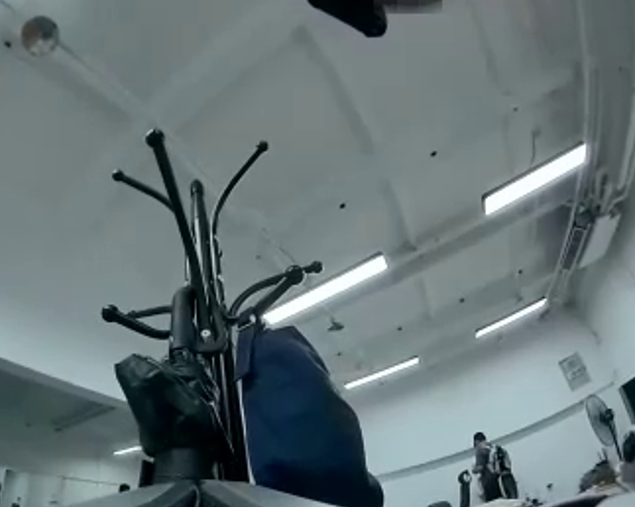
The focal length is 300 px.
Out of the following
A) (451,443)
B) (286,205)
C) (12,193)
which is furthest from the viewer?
(451,443)

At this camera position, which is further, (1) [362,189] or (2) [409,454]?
(2) [409,454]

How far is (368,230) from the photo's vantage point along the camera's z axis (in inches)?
147.64

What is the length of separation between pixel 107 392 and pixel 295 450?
2878 millimetres

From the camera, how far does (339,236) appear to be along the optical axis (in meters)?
3.668

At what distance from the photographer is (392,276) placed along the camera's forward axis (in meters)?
4.304

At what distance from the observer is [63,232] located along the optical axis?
2.290m

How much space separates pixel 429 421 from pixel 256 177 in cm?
525.7

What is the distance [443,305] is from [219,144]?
13.732 ft

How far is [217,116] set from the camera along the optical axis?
249.5 centimetres

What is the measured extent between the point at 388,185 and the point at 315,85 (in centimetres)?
129.8

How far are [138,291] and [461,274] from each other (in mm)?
4489

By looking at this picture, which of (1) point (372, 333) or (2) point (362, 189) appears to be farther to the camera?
(1) point (372, 333)

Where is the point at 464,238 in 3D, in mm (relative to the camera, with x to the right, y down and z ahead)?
(1978, -253, 4246)

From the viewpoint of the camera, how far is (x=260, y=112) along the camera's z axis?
2613 millimetres

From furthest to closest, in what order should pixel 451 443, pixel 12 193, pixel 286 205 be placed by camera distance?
pixel 451 443 > pixel 286 205 > pixel 12 193

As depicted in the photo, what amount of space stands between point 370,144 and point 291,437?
3200 mm

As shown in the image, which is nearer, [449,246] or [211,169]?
[211,169]

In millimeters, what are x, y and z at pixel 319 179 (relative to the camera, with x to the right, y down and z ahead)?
(35, -736, 3165)

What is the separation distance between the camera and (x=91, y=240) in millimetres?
2494

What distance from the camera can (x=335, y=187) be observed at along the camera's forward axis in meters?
3.270

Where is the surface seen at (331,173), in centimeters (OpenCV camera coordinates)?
(15.3, -79.2, 317.3)

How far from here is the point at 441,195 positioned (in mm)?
3753
